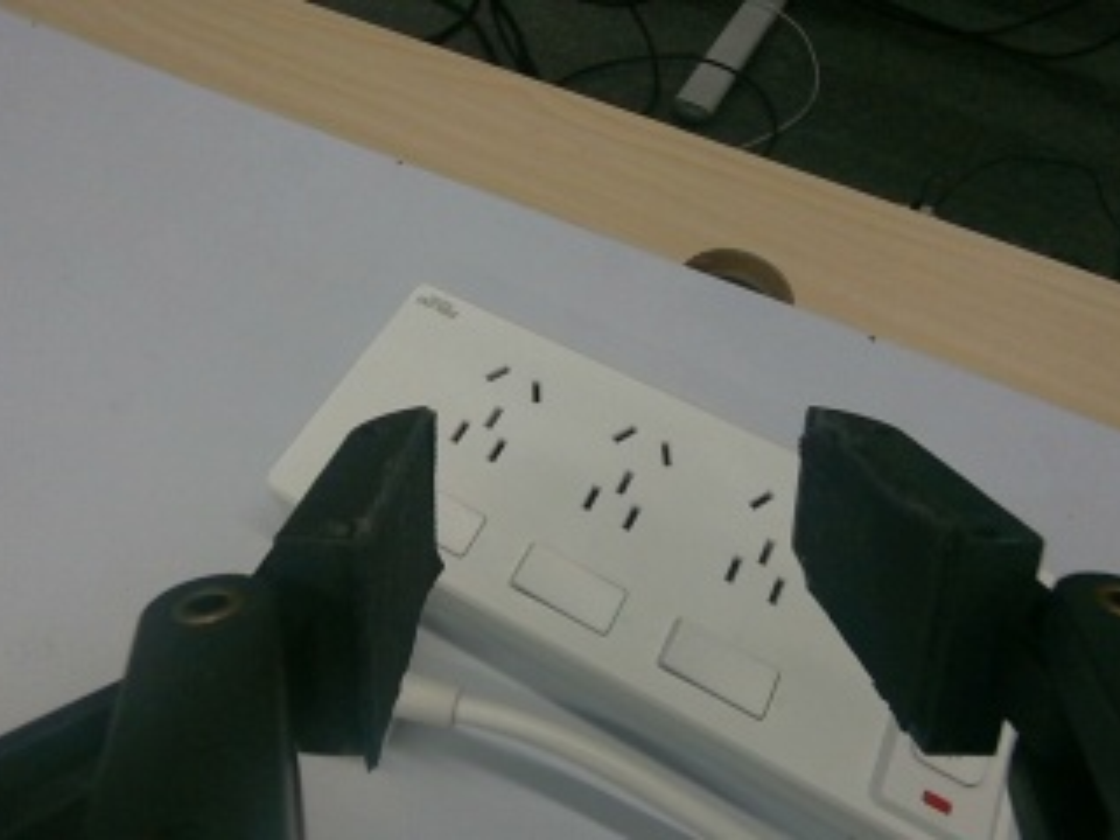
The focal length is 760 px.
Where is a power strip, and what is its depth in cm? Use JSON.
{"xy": [624, 589], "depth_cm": 20.5}
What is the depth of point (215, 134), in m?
0.32
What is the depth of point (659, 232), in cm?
33.2
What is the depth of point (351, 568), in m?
0.07
